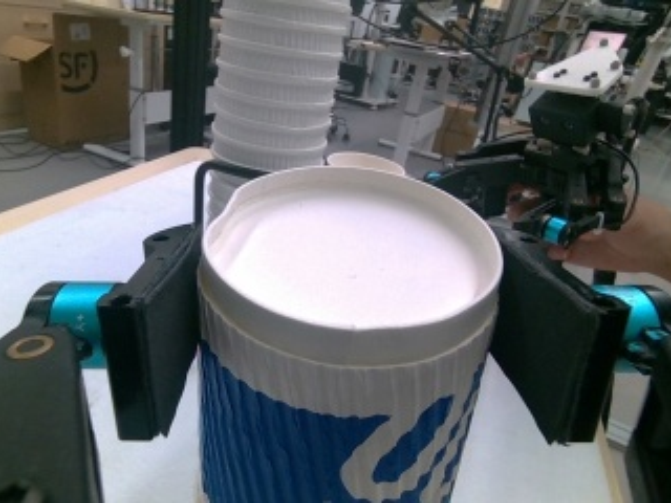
Tell which is farther away: the point at 160,198 or the point at 525,319.
=> It's the point at 160,198.
Find out if the point at 208,382 is farther than 12 cm from the camera
(yes/no)
=> No
With the point at 101,130 as zero, what's the depth of the point at 414,139 (cm)?
=> Close to 48.7 cm.
How far is the point at 210,304 from where the picture was taken (cm)?
=> 8.3 cm.
The point at 47,175: more than 410 cm from the lens or not? (yes/no)
=> No
